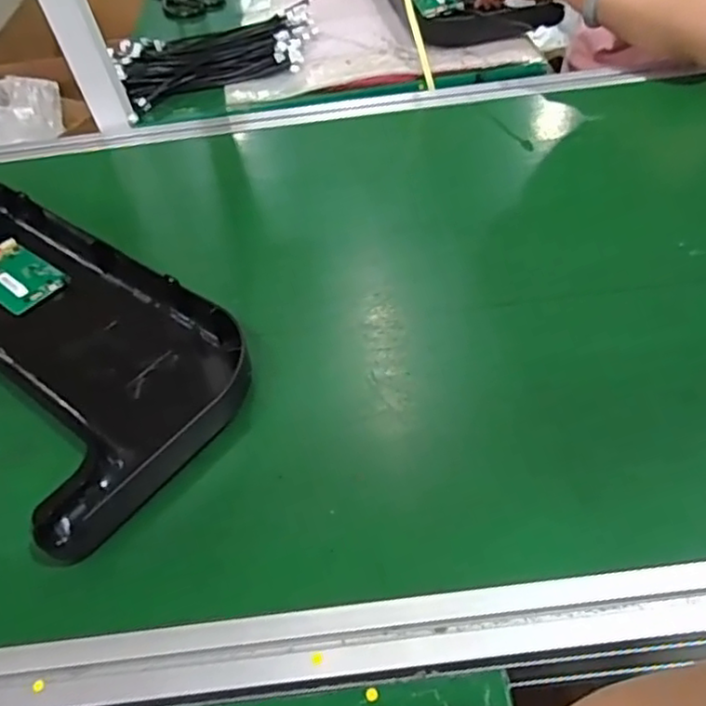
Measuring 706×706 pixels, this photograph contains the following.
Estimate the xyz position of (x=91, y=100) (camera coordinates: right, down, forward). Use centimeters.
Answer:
(-33.0, -32.1, 82.9)

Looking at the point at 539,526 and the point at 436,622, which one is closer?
the point at 436,622

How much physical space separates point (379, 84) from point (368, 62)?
0.035 m

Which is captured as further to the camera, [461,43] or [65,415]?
[461,43]

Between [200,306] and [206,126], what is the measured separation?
0.374 metres

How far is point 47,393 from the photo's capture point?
0.540 m

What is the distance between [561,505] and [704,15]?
0.578m

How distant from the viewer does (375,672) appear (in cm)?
38.3

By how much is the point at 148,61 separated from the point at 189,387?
1.799 ft

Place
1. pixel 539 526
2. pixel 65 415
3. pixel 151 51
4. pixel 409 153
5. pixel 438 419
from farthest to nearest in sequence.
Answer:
pixel 151 51 > pixel 409 153 > pixel 438 419 > pixel 539 526 > pixel 65 415

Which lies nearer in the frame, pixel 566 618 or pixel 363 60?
pixel 566 618

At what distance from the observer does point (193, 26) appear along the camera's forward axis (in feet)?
3.469

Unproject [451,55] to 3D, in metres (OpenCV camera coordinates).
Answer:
(0.135, -0.404, 0.855)

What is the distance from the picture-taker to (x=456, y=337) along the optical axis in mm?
682

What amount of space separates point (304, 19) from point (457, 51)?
0.231m

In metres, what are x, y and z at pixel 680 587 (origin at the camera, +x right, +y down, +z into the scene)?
(0.208, 0.148, 0.401)

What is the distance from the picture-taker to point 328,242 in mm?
769

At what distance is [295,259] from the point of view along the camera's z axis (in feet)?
2.465

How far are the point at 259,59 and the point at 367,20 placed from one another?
189mm

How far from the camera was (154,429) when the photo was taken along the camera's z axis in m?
0.564

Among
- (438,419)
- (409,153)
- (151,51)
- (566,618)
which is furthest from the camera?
(151,51)

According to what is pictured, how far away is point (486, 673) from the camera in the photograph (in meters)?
0.369

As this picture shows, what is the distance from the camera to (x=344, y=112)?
2.746 feet
